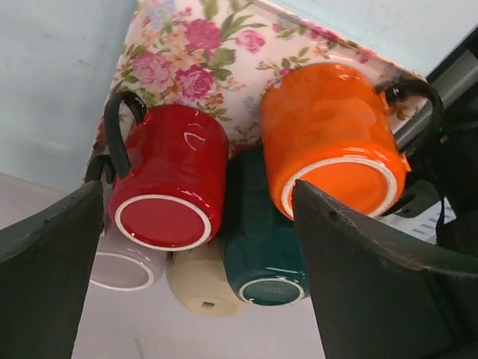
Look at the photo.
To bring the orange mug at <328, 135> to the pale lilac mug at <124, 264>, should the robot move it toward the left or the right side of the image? left
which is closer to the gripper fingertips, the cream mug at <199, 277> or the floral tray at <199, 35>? the floral tray
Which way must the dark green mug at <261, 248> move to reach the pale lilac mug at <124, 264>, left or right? left
